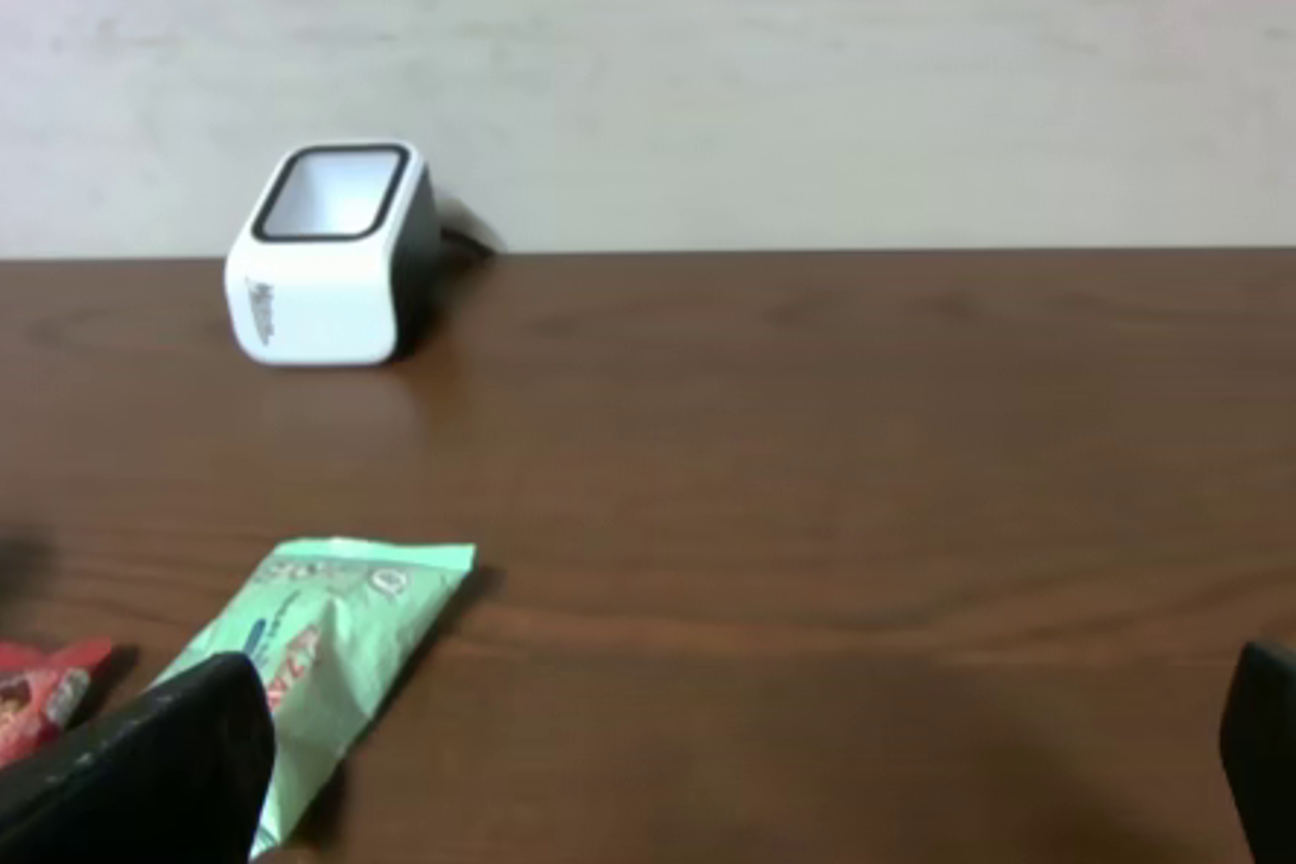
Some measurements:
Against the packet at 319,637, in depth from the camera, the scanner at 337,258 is farther.
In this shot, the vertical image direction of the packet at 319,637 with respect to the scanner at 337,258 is down.
